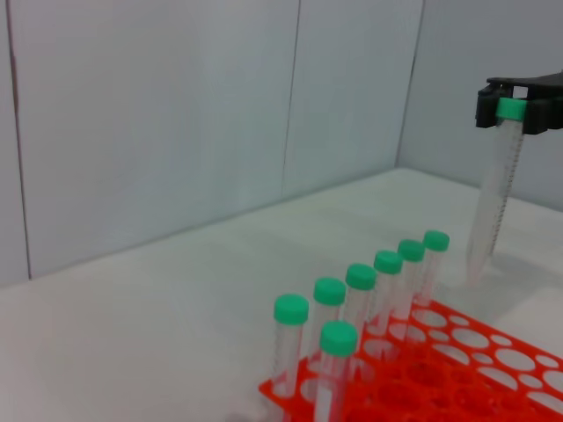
depth of the spot at pixel [509, 358] ... 50.0 cm.
the rack located at [456, 360] depth from viewpoint ... 41.8 cm.
the spot at pixel [391, 392]-the grey wall located at [219, 114] closer to camera ... The spot at pixel [391, 392].
